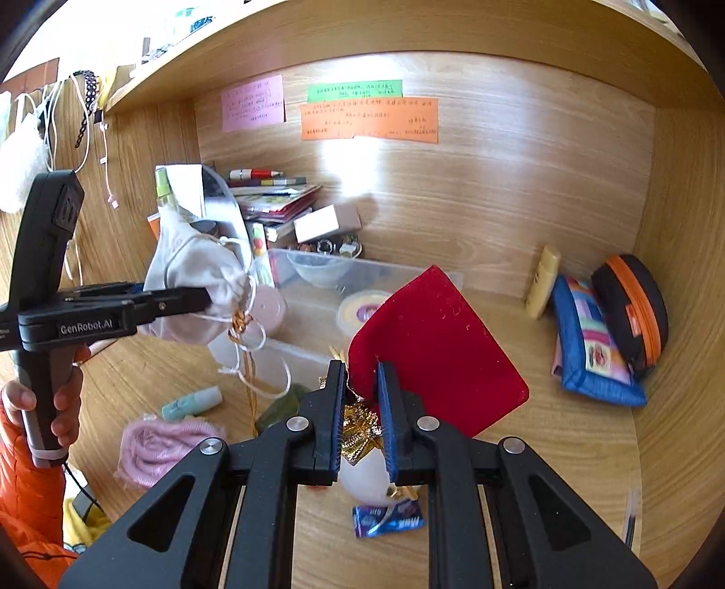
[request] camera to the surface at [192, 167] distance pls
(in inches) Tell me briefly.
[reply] The surface at [192, 167] is at a depth of 10.8 inches.
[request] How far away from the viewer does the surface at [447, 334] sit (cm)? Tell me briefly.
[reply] The distance between the lens and the surface at [447, 334] is 11.0 centimeters.
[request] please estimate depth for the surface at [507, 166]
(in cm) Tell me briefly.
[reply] Looking through the camera, the surface at [507, 166] is about 29.4 centimeters away.
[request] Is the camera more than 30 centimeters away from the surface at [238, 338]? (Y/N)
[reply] N
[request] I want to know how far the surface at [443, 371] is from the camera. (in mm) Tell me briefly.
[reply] The surface at [443, 371] lies at roughly 111 millimeters from the camera.
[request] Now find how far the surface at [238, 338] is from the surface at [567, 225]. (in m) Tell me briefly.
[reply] A string stretched from the surface at [567, 225] to the surface at [238, 338] would measure 0.408 meters.
